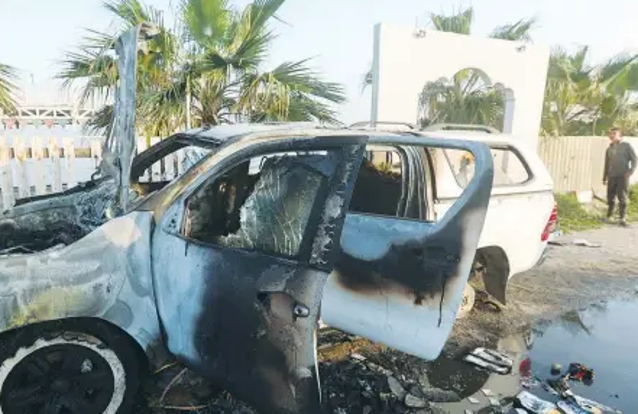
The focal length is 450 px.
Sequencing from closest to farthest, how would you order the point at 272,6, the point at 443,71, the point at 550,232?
the point at 550,232 < the point at 272,6 < the point at 443,71

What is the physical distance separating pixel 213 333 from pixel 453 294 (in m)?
1.31

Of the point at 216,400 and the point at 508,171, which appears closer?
the point at 216,400

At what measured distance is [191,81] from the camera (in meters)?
6.64

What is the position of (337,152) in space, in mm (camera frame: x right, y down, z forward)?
(91, -280, 2389)

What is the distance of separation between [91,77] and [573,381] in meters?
6.71

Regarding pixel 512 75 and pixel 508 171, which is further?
pixel 512 75

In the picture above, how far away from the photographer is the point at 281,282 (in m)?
2.14

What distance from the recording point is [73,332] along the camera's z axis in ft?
7.46

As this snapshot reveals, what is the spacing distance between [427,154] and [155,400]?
274 centimetres

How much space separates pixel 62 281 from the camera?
2.19 m

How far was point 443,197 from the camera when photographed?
3.79 meters

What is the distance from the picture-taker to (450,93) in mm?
12721

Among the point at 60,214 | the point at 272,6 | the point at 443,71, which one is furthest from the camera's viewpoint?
the point at 443,71

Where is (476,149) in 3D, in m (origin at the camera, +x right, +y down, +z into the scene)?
(0.92, -0.33, 2.79)

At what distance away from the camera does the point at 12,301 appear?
2097 mm

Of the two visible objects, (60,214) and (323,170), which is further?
(60,214)

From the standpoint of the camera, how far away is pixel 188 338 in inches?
92.6

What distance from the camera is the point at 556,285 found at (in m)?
5.70

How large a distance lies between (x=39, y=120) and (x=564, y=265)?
392 inches

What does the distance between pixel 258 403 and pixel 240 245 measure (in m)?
0.84

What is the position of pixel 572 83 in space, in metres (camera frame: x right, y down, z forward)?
(7.35, -3.58, 14.22)

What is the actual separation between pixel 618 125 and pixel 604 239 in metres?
8.60
